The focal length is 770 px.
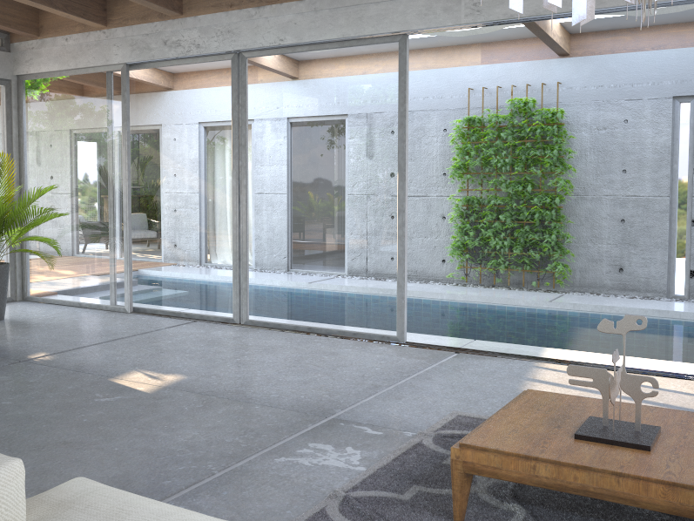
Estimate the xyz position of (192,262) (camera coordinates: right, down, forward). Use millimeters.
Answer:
(-1641, 23, 8117)

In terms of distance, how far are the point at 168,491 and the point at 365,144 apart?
415 centimetres

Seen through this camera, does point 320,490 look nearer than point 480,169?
Yes

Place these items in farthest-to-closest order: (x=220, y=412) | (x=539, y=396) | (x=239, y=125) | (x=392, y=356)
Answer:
(x=239, y=125)
(x=392, y=356)
(x=220, y=412)
(x=539, y=396)

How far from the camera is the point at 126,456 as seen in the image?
4.04m

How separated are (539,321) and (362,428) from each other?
448 cm

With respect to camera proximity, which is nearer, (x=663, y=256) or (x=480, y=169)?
(x=663, y=256)

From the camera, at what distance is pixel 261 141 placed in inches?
297

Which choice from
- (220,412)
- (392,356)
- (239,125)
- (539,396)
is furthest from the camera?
(239,125)

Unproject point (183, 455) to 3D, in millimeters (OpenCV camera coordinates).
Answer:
(-862, 1022, 4063)

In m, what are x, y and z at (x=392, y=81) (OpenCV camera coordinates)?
(0.40, -1.59, 6.82)

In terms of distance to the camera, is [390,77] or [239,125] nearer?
[390,77]

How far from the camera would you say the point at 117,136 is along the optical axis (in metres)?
8.39

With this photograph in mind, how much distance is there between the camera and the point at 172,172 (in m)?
8.14

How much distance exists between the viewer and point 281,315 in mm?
7605

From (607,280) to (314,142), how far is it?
15.8ft

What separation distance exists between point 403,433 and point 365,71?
12.0 ft

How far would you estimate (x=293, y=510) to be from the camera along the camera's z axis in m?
3.40

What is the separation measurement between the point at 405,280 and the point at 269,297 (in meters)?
1.50

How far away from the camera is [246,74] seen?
757 cm

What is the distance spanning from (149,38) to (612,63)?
5741 millimetres

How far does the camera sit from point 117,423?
4.57 meters

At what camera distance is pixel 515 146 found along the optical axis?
10520mm
